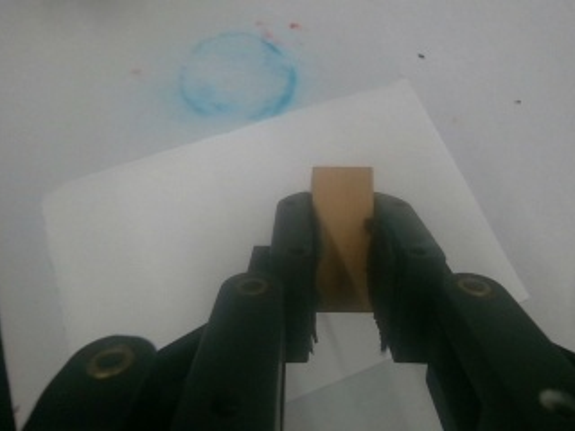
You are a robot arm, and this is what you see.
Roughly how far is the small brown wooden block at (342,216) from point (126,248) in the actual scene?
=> About 0.084 meters
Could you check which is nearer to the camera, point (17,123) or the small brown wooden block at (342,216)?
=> The small brown wooden block at (342,216)
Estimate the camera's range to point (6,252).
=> About 0.141 meters
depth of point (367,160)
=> About 0.150 meters
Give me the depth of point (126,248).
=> About 0.141 meters
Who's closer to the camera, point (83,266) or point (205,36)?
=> Point (83,266)
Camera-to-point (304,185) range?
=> About 0.147 meters
